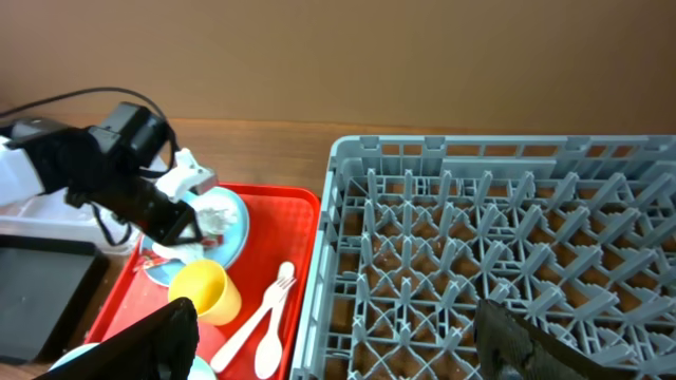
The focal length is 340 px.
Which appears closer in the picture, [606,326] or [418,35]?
[606,326]

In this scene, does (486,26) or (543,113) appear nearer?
(486,26)

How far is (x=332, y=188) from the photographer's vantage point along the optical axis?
0.480 metres

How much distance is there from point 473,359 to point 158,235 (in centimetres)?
42.9

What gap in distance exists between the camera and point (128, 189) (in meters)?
0.403

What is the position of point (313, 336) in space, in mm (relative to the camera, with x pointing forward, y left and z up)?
(394, 25, -170)

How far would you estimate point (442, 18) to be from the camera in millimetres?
473

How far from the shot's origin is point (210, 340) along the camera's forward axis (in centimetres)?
47.0

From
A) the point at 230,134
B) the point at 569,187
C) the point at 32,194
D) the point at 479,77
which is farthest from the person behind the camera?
the point at 230,134

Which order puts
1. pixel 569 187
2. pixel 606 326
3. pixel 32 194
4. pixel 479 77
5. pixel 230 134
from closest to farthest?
pixel 32 194
pixel 606 326
pixel 569 187
pixel 479 77
pixel 230 134

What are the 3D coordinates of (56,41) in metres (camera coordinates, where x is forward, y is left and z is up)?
(0.644, 0.528, 0.280)

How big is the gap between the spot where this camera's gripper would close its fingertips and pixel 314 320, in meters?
0.326

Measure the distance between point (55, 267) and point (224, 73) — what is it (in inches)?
17.57

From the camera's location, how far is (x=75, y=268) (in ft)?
1.878

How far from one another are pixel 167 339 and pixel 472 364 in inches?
16.71

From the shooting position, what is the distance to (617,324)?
0.411 meters

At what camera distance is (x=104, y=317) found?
50.4 cm

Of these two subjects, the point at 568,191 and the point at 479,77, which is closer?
the point at 568,191

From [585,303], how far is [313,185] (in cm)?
41.6

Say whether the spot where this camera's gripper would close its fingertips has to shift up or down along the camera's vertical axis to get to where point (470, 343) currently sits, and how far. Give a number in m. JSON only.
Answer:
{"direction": "down", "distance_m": 0.155}

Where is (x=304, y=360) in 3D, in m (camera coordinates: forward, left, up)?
(0.374, 0.033, -0.188)

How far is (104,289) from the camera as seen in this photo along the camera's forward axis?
1.779ft

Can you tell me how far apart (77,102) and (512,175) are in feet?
3.048

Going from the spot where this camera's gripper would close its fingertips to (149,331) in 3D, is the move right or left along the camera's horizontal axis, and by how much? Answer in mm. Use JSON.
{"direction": "left", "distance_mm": 39}

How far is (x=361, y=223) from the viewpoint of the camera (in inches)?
21.04

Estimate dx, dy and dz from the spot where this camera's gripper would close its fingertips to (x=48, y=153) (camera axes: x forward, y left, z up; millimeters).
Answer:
(229, 273, 69)

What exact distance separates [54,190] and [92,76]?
49.6 cm
